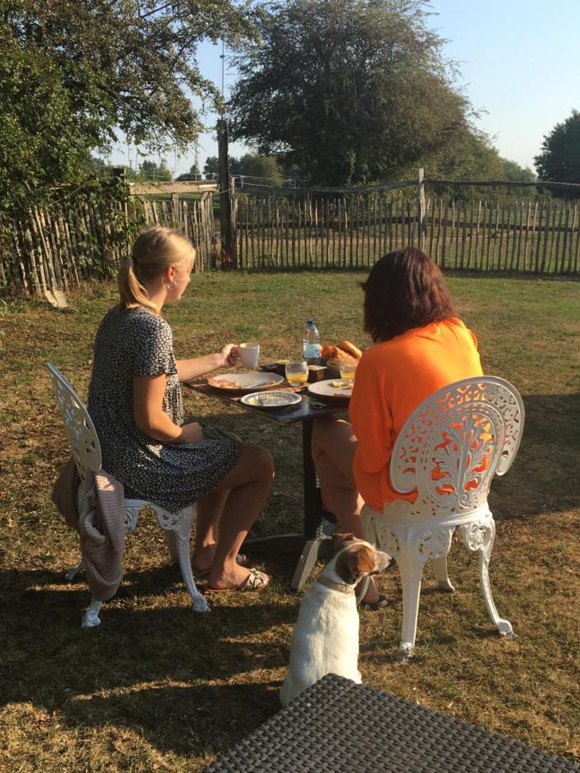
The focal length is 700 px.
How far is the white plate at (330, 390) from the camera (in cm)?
321.5
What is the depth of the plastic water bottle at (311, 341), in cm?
373.0
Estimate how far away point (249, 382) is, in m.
3.445
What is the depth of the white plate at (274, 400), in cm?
318.6
